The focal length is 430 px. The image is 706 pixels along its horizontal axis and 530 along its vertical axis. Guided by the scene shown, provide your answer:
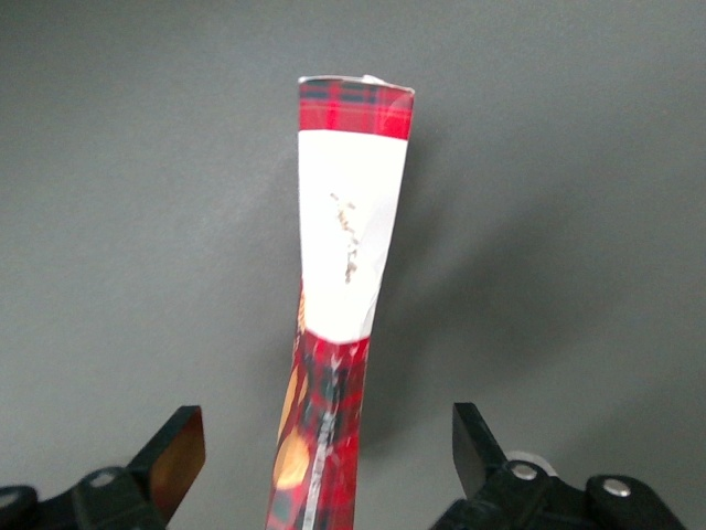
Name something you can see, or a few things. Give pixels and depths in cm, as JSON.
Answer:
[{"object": "box", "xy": [348, 221], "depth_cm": 14.8}]

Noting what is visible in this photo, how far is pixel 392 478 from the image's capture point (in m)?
0.287

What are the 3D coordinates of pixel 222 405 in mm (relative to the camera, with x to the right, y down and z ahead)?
(-87, 88, 278)

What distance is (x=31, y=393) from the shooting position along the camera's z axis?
276 mm

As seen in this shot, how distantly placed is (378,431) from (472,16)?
255 millimetres

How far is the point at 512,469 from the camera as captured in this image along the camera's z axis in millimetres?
105

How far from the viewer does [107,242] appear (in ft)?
0.848

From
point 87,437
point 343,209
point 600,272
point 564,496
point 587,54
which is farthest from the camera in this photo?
point 87,437

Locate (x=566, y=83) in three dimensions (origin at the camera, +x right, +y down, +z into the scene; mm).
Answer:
(119, -106, 241)

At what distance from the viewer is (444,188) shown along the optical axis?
0.827ft

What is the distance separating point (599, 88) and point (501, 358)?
168 millimetres

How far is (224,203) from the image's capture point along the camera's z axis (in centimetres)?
25.4

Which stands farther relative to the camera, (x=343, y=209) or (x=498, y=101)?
(x=498, y=101)

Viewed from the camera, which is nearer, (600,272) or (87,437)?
(600,272)

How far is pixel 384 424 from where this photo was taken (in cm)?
28.0

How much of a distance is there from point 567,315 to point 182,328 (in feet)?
0.791

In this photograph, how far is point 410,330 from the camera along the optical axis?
268mm

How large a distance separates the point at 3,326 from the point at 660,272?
0.410 meters
